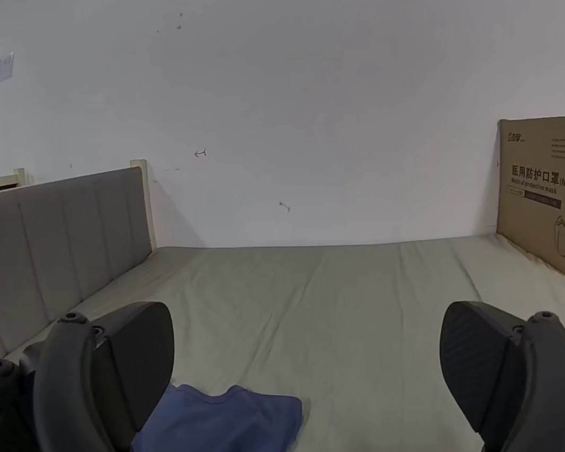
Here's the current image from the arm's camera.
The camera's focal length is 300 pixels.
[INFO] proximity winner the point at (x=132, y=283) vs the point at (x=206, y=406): the point at (x=206, y=406)
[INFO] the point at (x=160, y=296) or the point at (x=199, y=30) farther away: the point at (x=199, y=30)
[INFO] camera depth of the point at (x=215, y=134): 1126 millimetres
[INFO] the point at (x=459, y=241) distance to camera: 1073 millimetres
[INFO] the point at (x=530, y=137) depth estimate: 803 millimetres
